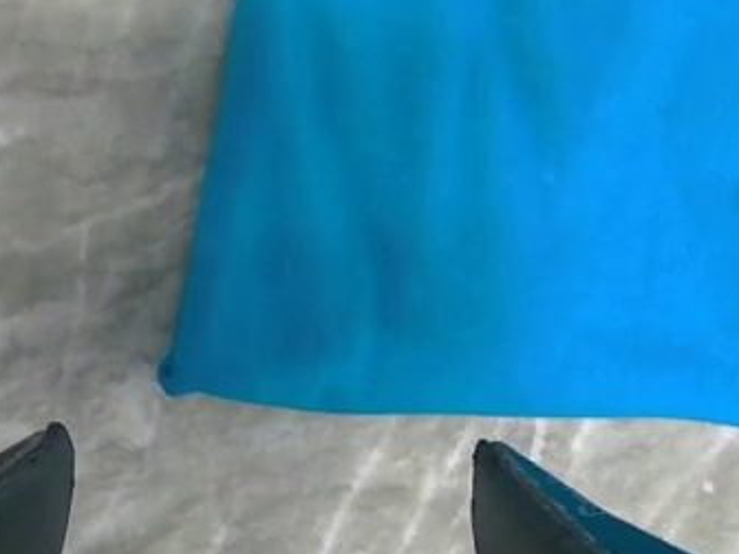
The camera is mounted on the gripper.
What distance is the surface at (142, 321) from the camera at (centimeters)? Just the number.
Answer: 20.0
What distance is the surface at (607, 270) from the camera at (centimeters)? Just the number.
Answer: 27.0
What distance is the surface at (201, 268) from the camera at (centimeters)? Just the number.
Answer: 20.1
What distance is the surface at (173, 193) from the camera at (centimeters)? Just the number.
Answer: 19.5
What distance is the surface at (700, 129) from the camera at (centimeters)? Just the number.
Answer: 27.3
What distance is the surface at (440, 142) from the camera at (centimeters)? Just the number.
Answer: 22.1
